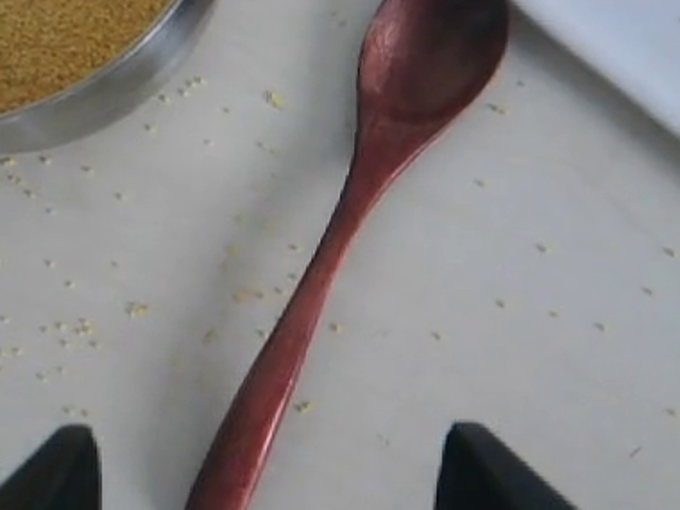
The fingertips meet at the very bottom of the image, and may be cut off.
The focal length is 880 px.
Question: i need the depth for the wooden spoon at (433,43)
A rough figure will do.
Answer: Looks like 26 centimeters.

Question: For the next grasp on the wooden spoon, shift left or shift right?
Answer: Pretty sure it's right.

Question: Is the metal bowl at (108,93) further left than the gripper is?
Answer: Yes

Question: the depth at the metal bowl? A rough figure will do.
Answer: About 22 centimeters from the camera.

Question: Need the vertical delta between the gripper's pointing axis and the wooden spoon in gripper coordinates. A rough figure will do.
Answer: The wooden spoon is 4 centimeters up.

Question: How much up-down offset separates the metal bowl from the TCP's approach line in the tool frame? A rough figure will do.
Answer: You need 3 centimeters up.

